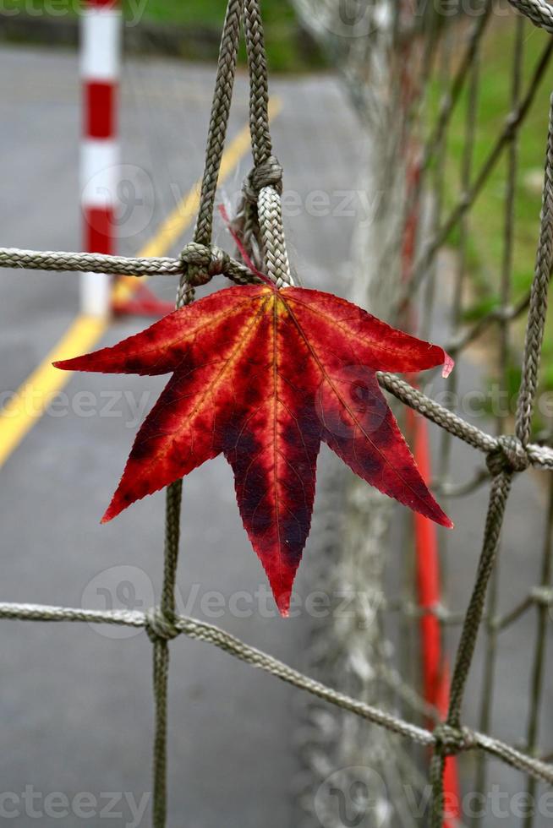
Checking: how far is the red maple leaf from my camera right now? Roughly is fine. Write numbers in words.
Sixteen inches.
What distance is the point at (273, 426) from the camera at? Roughly is fine. Write numbers in words.
Sixteen inches.
Distance of the point at (150, 462) from the lens? Roughly is fine. Write numbers in words.
Sixteen inches.
How far does the point at (166, 464) lie from the point of view of this shot? Roughly is fine. Write numbers in words.
Sixteen inches.
Distance of the point at (160, 463) from the lens? Roughly is fine. Write numbers in words.
Sixteen inches.
